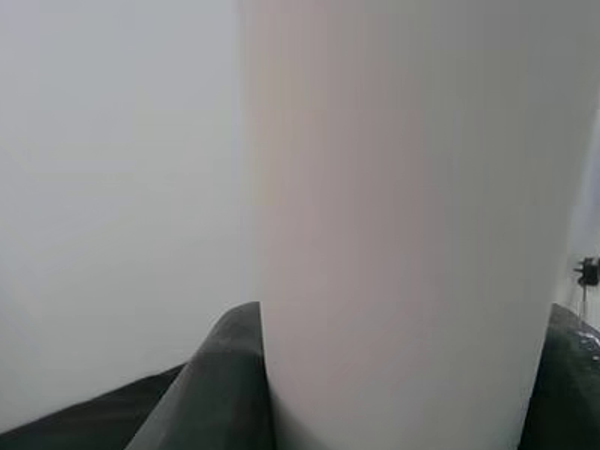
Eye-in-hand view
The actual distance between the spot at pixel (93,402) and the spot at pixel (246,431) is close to 0.607 m.
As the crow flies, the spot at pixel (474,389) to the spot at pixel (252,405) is 0.024 m.
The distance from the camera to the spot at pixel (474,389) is 0.060 m.
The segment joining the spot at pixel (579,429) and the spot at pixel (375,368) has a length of 0.022 m.
